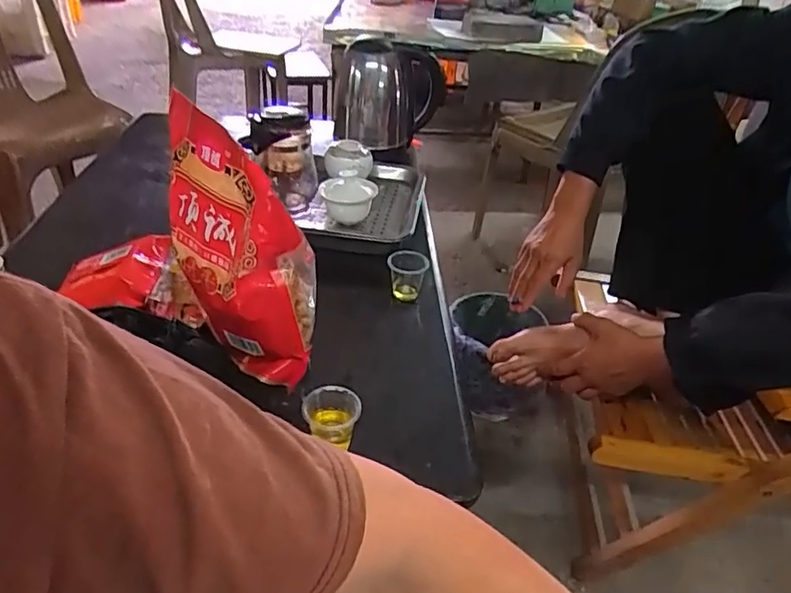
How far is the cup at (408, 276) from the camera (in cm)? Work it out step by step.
Edges: (408, 249), (408, 302)
True span ≈ 7.0 cm
Apparent span = 302 − 249 = 53 px
Focal length ≈ 580 px
Depth = focal length × true span ÷ apparent span = 580 × 7.0 ÷ 53 = 76.6 cm
